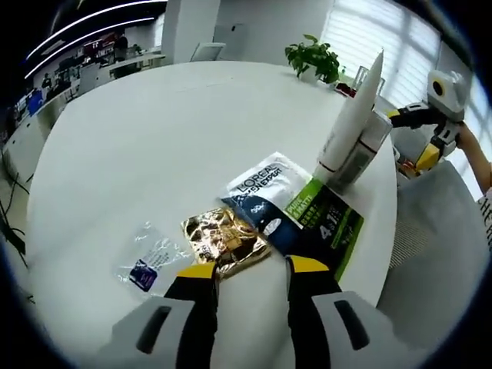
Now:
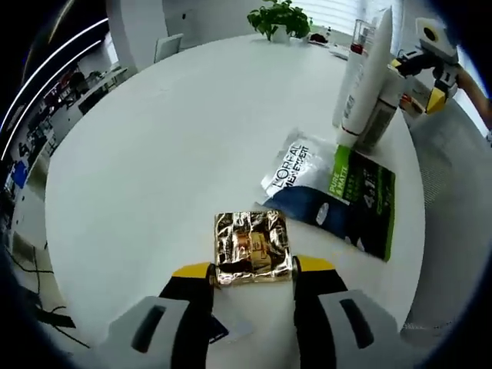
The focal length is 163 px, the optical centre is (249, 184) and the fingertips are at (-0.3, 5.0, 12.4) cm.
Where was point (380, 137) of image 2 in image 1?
[355, 179]
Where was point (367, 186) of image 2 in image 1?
[328, 219]
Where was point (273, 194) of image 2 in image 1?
[233, 195]
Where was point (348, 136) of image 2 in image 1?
[325, 171]
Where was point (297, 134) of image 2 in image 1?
[276, 158]
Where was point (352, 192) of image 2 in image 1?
[309, 219]
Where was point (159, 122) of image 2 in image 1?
[171, 113]
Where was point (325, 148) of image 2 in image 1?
[298, 176]
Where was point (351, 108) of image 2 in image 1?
[329, 144]
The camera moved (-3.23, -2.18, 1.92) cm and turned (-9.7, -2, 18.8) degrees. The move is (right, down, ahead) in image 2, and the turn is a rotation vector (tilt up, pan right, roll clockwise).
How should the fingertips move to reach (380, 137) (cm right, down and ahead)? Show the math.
Same point in image 1: (355, 179)
Lens distortion: too large to triangulate
Estimated depth ≈ 14.5 cm
Right of the camera ≈ 15.9 cm
Down from the camera ≈ -5.8 cm
Offset = (right, down, depth) − fingertips = (15.9, -5.8, 14.5) − (-0.3, 5.0, 12.4) = (16.2, -10.8, 2.1) cm
Would the fingertips close on that exact spot? no
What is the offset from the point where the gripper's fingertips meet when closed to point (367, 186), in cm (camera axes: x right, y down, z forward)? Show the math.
Same point in image 1: (328, 219)
Lens distortion: too large to triangulate
Estimated depth ≈ 14.7 cm
Right of the camera ≈ 13.2 cm
Down from the camera ≈ 0.2 cm
Offset = (right, down, depth) − fingertips = (13.2, 0.2, 14.7) − (-0.3, 5.0, 12.4) = (13.5, -4.8, 2.3) cm
Would the fingertips close on that exact spot? no
